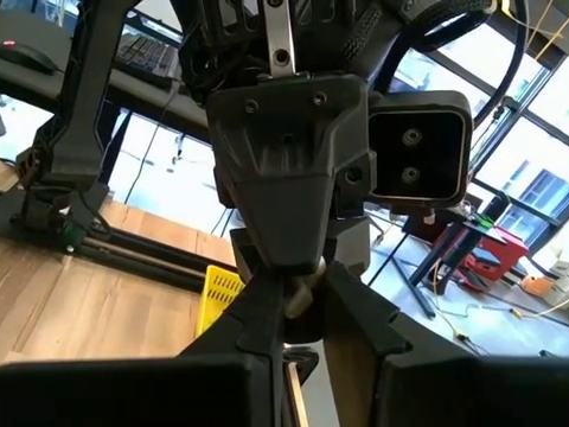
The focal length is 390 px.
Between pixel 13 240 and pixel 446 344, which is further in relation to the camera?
pixel 13 240

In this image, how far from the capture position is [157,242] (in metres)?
0.635

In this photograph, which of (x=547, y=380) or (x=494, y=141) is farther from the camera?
(x=494, y=141)

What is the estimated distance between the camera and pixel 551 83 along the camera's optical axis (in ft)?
12.227

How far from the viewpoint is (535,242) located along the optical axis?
451.0 cm

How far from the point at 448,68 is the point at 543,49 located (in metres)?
0.787

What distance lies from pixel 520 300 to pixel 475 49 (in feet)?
8.719

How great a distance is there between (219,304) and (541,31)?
4055mm

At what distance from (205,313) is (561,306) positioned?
4992mm

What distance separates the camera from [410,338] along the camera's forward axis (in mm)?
65

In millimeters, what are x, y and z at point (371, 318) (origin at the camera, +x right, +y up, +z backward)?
(16, -20, -72)

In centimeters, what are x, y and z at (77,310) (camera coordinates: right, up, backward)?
(-26.0, -12.1, -47.0)

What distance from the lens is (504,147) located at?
3977mm

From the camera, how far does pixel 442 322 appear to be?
116.51 inches

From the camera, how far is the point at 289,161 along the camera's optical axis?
0.412 ft

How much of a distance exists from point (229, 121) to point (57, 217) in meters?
0.481

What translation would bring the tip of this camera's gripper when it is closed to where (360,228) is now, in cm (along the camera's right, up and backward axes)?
(2.7, 1.2, -6.0)

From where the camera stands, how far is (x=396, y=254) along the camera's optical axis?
3675mm

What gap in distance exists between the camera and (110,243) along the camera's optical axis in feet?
1.930

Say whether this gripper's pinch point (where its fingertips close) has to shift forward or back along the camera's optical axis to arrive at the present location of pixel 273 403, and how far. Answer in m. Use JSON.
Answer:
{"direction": "back", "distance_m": 0.052}

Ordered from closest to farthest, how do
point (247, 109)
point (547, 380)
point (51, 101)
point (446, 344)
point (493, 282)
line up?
point (547, 380) < point (446, 344) < point (247, 109) < point (51, 101) < point (493, 282)

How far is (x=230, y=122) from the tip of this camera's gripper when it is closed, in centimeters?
6.6

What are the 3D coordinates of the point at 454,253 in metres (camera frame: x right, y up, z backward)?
(1.430, -0.335, -3.278)

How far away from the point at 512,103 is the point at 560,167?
0.964m

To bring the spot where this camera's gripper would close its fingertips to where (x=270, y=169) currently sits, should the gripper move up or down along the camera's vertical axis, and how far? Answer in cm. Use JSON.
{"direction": "up", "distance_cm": 3.3}

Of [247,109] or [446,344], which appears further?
[247,109]

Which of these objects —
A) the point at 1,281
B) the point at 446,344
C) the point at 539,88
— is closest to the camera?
the point at 446,344
